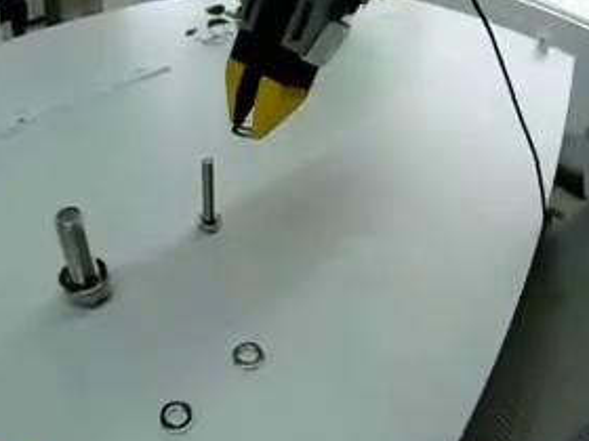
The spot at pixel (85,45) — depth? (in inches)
31.8 in.
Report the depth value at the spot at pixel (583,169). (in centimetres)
About 124.9 cm from the camera.
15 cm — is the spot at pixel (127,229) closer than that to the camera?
No.
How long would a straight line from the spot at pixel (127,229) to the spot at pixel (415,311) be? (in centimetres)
~23.1 cm
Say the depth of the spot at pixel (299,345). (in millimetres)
Depth: 270 mm.
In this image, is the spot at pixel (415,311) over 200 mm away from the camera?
Yes.
